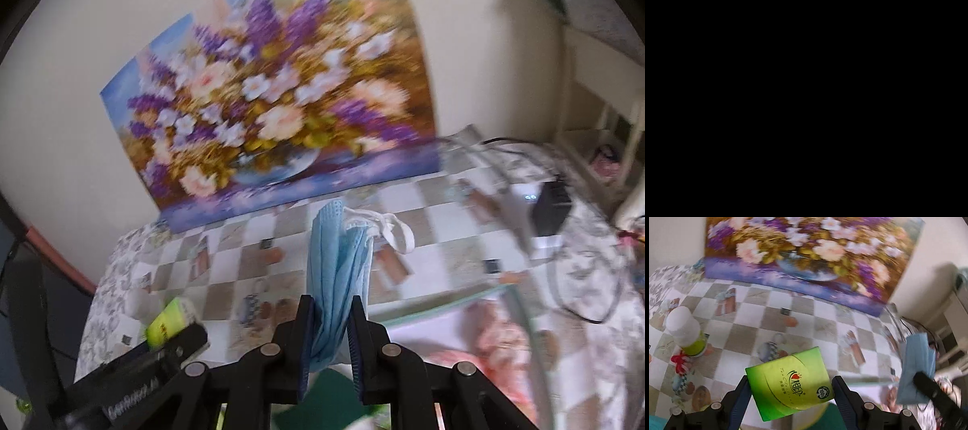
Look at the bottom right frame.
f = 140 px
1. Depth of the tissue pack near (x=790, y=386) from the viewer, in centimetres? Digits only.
10.6
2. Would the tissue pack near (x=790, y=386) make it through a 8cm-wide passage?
yes
